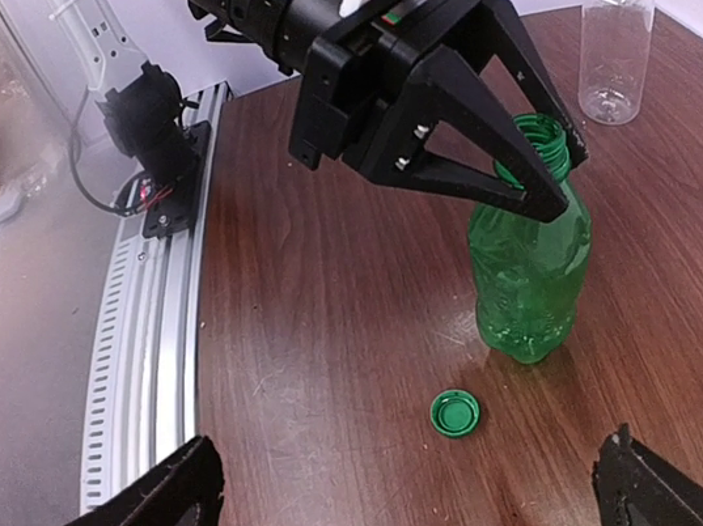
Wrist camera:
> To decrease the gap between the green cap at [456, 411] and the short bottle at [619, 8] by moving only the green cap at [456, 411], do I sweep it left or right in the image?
Right
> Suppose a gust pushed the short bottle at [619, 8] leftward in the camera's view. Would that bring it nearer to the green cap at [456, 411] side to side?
Yes
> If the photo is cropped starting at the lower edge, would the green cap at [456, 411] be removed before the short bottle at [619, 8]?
Yes
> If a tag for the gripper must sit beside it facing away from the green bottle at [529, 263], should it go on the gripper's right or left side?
Left
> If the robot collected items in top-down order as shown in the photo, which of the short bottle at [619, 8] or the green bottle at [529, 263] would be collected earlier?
The short bottle
